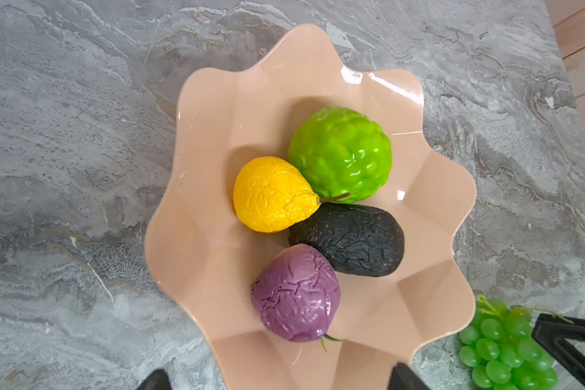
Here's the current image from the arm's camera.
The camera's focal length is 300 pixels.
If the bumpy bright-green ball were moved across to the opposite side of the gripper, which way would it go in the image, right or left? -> left
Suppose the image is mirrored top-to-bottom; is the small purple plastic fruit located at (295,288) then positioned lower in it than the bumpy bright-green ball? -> no
